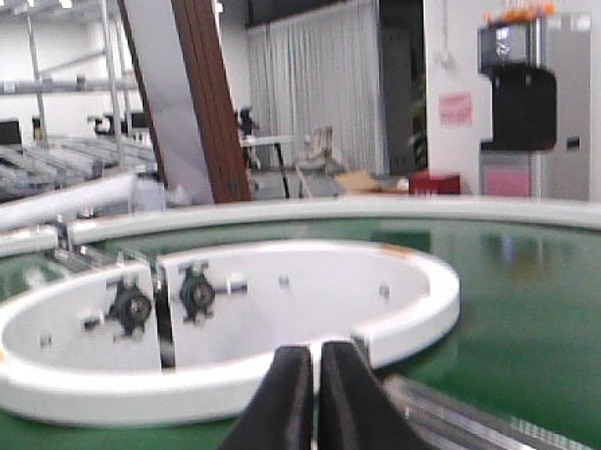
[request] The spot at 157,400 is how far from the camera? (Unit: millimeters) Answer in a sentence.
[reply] The camera is separated from the spot at 157,400 by 611 mm.
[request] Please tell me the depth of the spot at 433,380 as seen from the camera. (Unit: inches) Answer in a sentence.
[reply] The spot at 433,380 is at a depth of 26.8 in.
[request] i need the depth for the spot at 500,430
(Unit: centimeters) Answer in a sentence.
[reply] The spot at 500,430 has a depth from the camera of 57.1 cm.
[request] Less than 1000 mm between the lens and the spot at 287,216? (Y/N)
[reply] N
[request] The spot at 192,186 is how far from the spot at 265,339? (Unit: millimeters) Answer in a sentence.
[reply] As the crow flies, the spot at 265,339 to the spot at 192,186 is 1162 mm.
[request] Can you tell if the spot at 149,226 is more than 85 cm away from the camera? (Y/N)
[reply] Y
